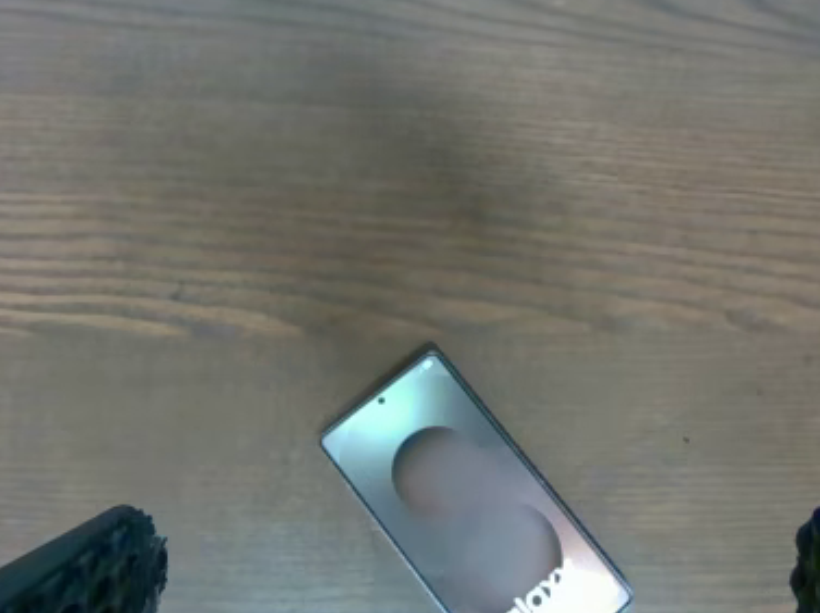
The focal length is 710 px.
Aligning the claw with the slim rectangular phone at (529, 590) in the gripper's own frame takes 2 cm to the right and 21 cm down.
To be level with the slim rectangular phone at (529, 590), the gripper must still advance 18 cm.
